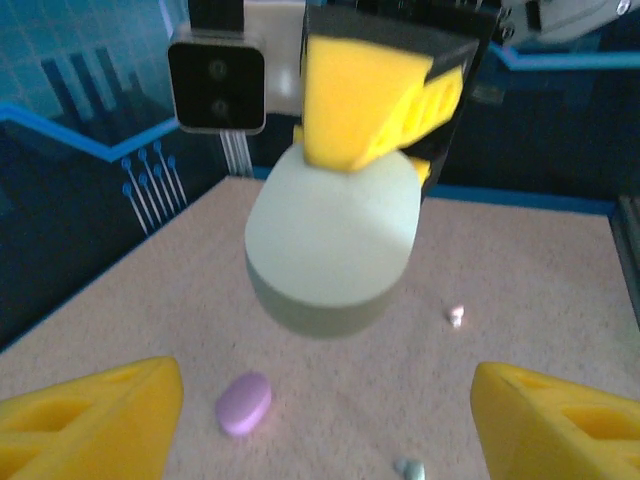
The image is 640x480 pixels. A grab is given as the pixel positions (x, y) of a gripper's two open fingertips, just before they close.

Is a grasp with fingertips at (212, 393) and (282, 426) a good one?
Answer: Yes

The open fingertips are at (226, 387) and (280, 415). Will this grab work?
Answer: Yes

